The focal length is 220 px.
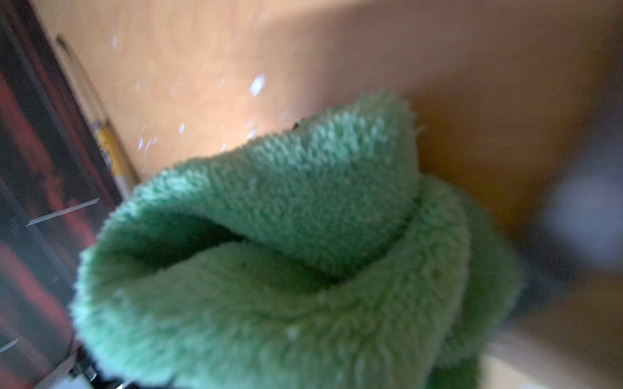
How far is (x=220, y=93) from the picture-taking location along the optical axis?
11.9cm

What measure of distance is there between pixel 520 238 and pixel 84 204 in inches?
30.28

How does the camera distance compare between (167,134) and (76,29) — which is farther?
(76,29)

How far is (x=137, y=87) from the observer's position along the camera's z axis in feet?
0.643

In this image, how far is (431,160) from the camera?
2.55 inches

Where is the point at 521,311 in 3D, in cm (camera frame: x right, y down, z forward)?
(6.1, 3.2, 6.4)

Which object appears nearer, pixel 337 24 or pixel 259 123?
pixel 337 24

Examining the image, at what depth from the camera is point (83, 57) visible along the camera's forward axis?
10.79 inches

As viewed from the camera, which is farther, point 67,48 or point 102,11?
point 67,48

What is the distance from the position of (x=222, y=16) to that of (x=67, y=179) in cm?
65.5

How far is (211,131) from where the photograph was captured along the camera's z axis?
0.139 meters

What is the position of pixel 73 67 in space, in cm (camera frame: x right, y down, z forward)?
(-36.7, -17.8, 33.1)

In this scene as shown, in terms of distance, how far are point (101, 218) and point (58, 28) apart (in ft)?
1.370

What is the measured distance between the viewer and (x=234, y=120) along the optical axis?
4.69 inches

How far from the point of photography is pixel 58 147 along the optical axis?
47.2 cm

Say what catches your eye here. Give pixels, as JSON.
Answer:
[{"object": "rag", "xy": [303, 276]}]

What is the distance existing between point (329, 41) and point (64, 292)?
82.5 centimetres

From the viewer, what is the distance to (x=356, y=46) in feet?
0.215
